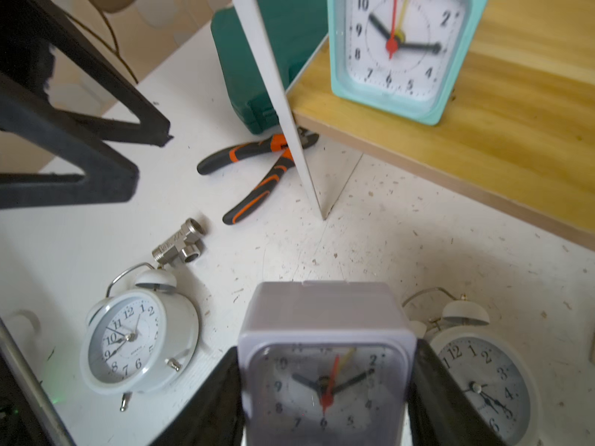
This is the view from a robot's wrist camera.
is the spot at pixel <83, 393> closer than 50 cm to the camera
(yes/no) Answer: yes
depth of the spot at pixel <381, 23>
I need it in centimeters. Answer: 9.9 cm
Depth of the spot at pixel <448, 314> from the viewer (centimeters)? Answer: 21.5 cm
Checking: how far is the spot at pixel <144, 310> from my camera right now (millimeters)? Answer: 265 mm
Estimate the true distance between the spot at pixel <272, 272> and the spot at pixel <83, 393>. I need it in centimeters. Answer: 21.8 cm
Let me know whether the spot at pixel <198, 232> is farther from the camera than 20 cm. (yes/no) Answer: yes
